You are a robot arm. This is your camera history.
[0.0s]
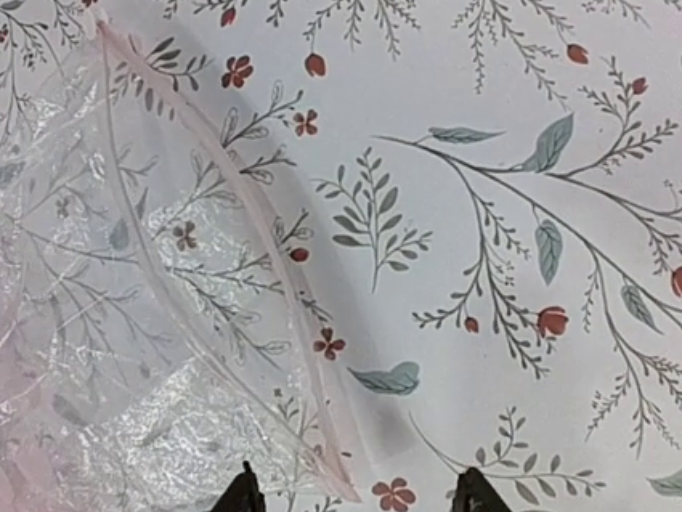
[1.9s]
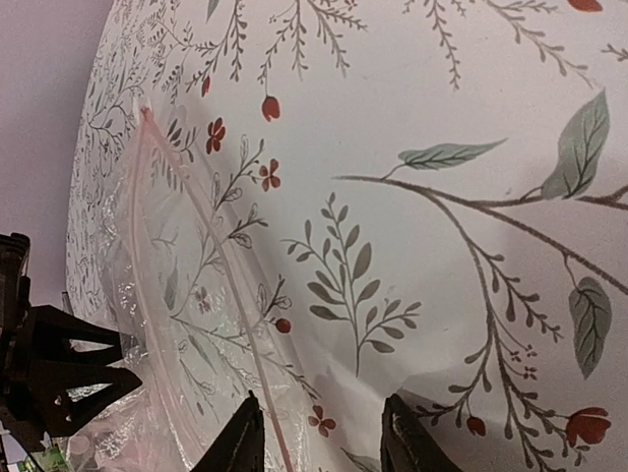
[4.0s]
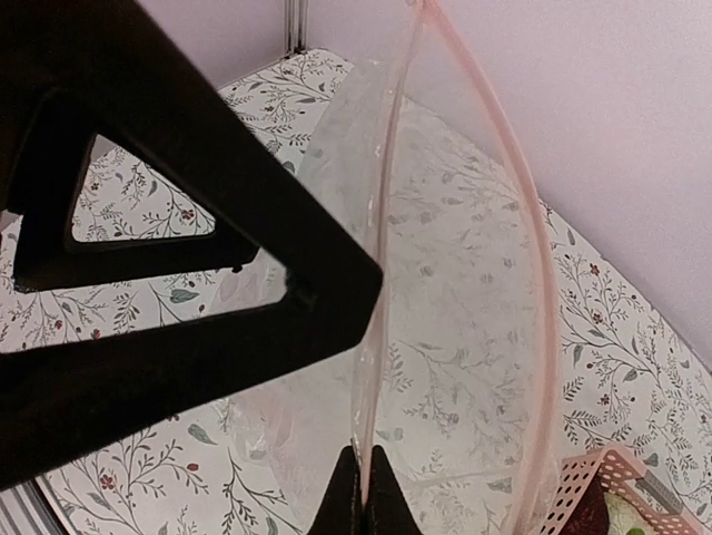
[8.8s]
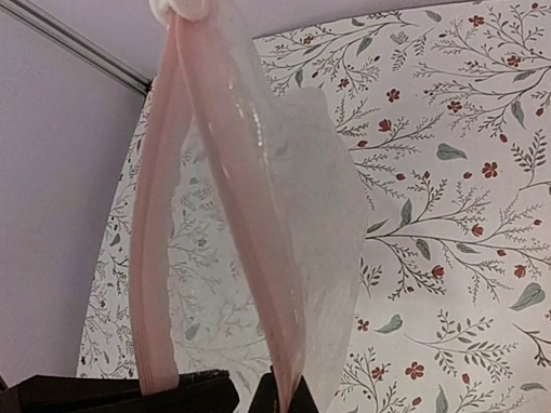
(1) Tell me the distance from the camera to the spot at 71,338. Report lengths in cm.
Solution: 60.9
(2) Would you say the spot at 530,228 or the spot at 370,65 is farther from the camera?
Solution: spot at 370,65
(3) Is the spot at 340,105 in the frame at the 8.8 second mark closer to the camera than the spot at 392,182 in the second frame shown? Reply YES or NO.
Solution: NO
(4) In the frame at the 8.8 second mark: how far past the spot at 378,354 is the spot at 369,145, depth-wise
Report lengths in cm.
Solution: 7.0
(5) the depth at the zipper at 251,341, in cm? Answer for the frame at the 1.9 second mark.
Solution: 13.8
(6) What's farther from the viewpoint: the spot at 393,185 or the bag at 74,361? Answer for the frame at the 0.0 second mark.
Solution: bag at 74,361
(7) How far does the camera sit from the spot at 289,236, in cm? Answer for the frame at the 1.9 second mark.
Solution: 12.1
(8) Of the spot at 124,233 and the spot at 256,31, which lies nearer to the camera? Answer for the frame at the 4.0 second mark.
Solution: spot at 124,233
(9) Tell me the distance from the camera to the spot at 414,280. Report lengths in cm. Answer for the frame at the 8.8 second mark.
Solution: 32.4
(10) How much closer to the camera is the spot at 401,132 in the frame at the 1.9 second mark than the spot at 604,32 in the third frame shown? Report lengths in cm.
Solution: 21.7
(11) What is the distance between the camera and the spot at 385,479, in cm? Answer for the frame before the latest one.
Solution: 7.3
